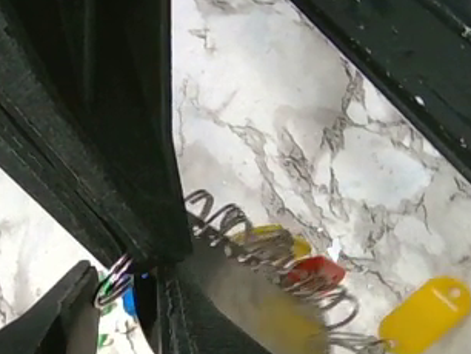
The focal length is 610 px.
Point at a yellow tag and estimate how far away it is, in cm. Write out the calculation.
Position in the image: (437, 307)
Edge pixels: (388, 347), (464, 284)
Apparent size = sqrt((464 - 388)^2 + (347 - 284)^2) = 99 px
Real size ≈ 4.6 cm
Distance = focal length * real size / apparent size = 610 * 4.6 / 99 = 28.3 cm
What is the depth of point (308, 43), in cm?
38.4
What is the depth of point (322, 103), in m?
0.362
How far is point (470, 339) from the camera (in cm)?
27.3
